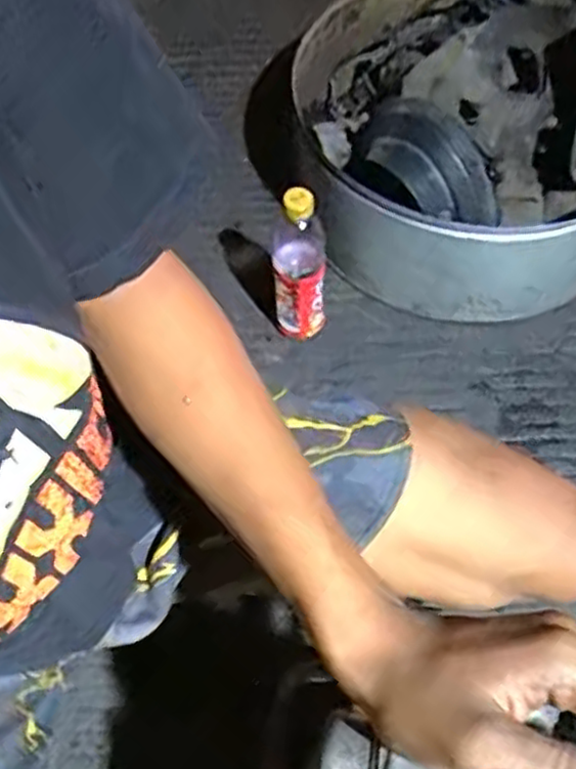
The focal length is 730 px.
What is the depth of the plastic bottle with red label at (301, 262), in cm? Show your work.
Edge pixels: (297, 185), (297, 339)
Actual span: about 16.5 cm
Span in pixels = 339 - 185 = 154 px
Distance = focal length * actual span / span in pixels = 730 * 16.5 / 154 = 78.2 cm
